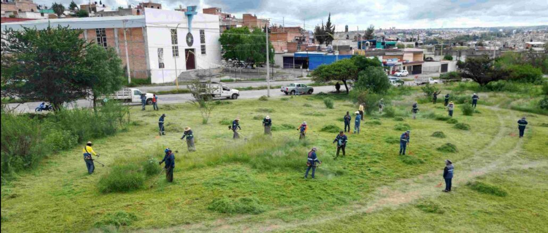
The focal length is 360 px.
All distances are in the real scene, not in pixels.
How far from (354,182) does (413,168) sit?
10.8 feet

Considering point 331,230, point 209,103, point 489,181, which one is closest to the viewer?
point 331,230

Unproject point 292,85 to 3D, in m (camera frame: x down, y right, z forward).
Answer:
(-3.35, 2.01, 39.69)

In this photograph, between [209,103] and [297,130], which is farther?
[209,103]

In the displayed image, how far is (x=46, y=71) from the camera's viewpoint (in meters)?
20.3

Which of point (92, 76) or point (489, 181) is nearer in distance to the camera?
point (489, 181)

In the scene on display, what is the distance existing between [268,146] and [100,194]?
7262 millimetres

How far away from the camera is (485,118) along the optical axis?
26.5m

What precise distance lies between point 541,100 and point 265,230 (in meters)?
30.5

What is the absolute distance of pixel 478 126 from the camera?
77.0ft

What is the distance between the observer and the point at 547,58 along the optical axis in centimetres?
6019

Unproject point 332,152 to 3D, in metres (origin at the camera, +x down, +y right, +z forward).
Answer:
(1.67, 2.67, 16.58)

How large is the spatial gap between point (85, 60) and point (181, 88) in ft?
65.4

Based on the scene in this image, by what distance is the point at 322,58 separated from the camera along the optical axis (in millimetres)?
64812

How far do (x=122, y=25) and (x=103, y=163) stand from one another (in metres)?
33.9

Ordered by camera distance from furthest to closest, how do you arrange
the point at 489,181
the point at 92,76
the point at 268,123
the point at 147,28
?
1. the point at 147,28
2. the point at 92,76
3. the point at 268,123
4. the point at 489,181

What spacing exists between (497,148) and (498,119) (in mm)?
9523

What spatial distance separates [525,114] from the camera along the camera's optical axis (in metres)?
28.8

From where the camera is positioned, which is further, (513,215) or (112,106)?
(112,106)

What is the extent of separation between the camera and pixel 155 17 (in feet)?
150

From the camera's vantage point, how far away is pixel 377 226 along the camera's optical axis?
10.1m

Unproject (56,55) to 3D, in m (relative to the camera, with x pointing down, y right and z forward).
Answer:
(-3.51, -12.57, 20.91)

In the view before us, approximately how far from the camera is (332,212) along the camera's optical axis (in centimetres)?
1086
